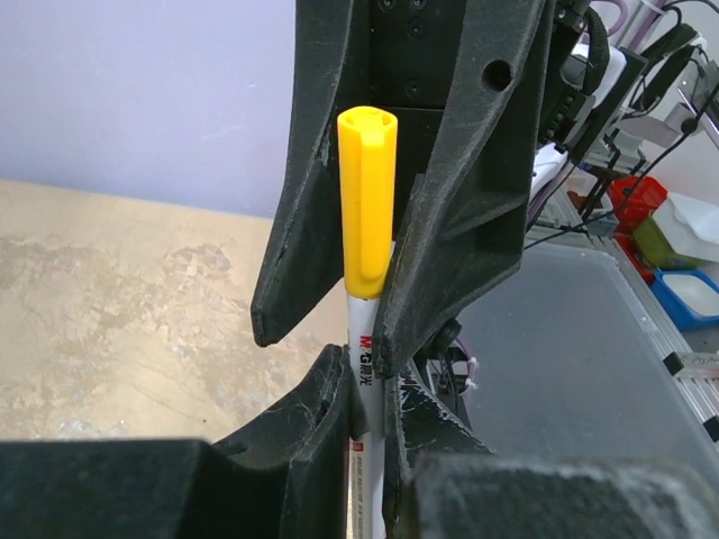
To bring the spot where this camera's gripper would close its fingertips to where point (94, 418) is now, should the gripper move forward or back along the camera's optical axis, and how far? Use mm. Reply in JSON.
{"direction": "forward", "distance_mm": 321}

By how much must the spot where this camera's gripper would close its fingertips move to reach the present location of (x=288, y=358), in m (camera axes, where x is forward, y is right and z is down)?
(0.426, -0.087, 0.079)

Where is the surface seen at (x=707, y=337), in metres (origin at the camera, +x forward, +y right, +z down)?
(2.279, 1.746, 0.341)

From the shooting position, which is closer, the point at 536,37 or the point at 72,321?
the point at 536,37

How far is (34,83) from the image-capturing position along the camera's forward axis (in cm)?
62.3

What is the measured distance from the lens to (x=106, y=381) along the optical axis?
19.65 inches

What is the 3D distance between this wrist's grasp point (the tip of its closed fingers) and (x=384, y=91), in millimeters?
86

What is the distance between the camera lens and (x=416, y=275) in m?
0.110

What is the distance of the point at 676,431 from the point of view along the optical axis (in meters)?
0.646

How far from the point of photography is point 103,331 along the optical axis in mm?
538

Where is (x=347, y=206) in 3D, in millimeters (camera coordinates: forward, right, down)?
(104, -2, -13)

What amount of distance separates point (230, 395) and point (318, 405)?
45.9 centimetres

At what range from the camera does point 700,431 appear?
658mm

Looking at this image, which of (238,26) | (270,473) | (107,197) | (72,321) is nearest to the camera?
(270,473)

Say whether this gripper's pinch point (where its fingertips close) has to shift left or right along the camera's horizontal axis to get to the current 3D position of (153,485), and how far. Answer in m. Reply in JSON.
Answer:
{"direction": "left", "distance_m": 0.018}

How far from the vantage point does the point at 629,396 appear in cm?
67.2

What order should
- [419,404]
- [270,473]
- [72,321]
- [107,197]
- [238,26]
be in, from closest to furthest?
[270,473] → [419,404] → [72,321] → [238,26] → [107,197]

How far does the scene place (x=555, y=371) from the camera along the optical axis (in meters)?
0.670

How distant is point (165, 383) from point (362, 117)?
485 millimetres

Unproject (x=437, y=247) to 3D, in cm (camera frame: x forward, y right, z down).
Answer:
(12.0, 2.0, -0.5)

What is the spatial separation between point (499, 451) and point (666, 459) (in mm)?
256

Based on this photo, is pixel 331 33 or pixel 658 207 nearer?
pixel 331 33

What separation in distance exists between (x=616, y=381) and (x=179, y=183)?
2.330 feet

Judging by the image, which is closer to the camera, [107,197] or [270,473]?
[270,473]

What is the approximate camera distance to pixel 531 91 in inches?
5.35

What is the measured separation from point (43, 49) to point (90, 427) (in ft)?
1.457

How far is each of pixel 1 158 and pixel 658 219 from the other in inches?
107.90
